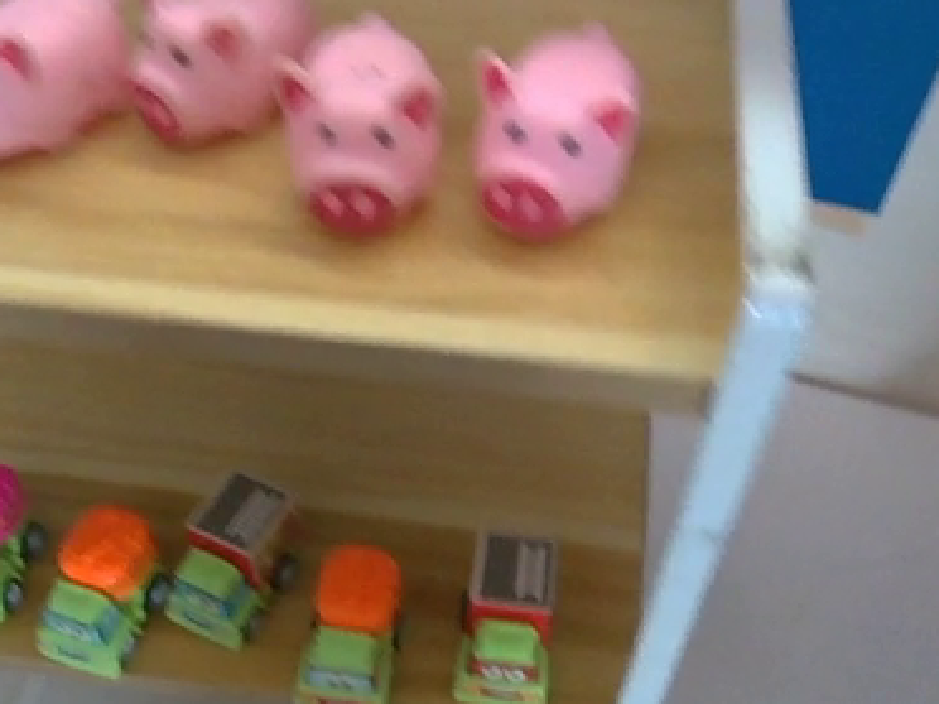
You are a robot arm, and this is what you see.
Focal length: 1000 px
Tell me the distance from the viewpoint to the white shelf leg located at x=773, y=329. 16.9 centimetres
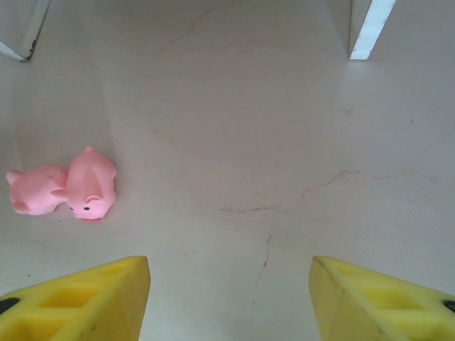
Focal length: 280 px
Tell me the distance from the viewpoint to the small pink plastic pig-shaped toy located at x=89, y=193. 17.9 centimetres
